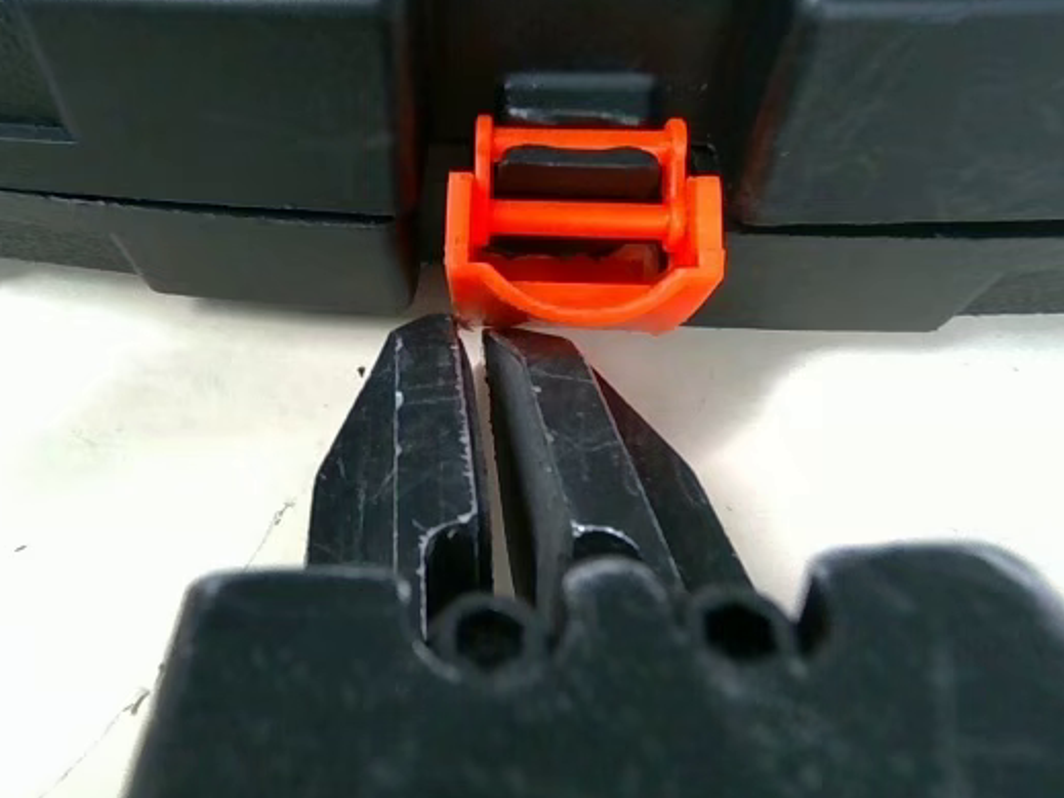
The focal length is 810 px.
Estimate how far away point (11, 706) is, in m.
0.096
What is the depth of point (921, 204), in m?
0.086
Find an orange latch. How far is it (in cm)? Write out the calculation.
Location: (655, 267)
Endpoints: (583, 325), (587, 130)
Apparent span = √((587 - 583)² + (325 - 130)²) = 195 px
Actual span ≈ 2.1 cm
Distance = focal length × actual span / apparent span = 810 × 2.1 / 195 = 8.7 cm
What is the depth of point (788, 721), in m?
0.047
